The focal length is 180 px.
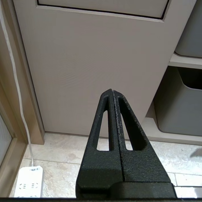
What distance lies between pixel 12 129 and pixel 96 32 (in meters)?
0.488

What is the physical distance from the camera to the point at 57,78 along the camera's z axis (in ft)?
1.989

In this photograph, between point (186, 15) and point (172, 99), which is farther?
point (172, 99)

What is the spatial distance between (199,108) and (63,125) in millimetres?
565

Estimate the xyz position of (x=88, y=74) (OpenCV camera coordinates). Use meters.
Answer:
(-0.042, -0.085, 0.583)

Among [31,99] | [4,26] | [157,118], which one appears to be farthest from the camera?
[157,118]

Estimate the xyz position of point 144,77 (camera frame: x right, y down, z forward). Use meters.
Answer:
(0.135, -0.073, 0.570)

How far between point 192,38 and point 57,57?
0.385 m

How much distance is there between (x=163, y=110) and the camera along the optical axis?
0.809 metres

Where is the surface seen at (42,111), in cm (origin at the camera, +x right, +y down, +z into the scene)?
(-24.6, 4.3, 75.8)

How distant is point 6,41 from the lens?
0.415m

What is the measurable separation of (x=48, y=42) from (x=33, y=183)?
518 millimetres

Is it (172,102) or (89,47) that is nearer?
(89,47)

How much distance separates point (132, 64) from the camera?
54.0 cm

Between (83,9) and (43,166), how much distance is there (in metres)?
0.621

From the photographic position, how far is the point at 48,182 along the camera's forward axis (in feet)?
2.335

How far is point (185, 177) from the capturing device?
2.512ft

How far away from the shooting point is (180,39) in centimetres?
52.9

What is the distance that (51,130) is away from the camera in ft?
2.841

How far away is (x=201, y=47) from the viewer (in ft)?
1.710

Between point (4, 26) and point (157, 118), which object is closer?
point (4, 26)

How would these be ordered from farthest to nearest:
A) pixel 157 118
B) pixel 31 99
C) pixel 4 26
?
pixel 157 118
pixel 31 99
pixel 4 26

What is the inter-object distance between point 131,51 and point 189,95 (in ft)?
0.974
